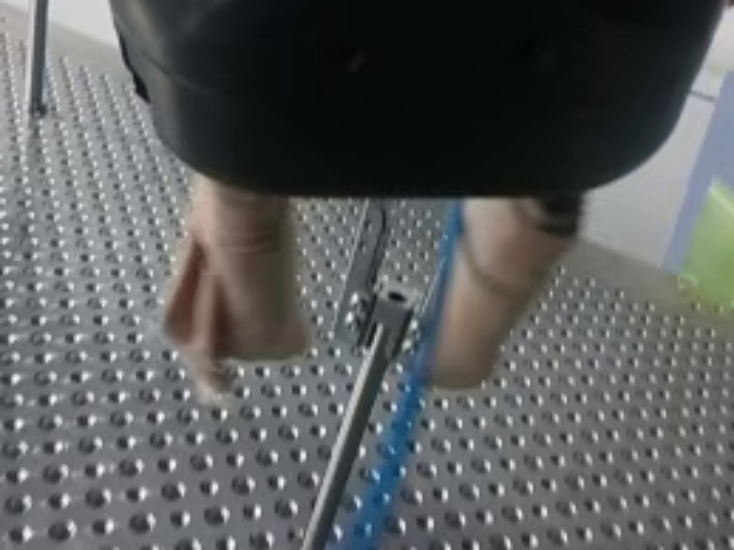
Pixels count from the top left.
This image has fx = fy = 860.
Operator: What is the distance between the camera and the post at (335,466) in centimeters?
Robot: 28.7 centimetres
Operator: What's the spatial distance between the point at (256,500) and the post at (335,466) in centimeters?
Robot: 6.6 centimetres
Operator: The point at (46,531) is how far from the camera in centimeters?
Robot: 30.0 centimetres
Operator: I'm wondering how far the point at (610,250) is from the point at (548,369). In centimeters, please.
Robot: 18.1 centimetres
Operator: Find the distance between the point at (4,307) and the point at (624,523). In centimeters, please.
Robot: 29.8 centimetres
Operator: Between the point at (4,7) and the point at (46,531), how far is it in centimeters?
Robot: 58.7 centimetres
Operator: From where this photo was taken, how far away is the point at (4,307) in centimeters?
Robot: 39.7 centimetres
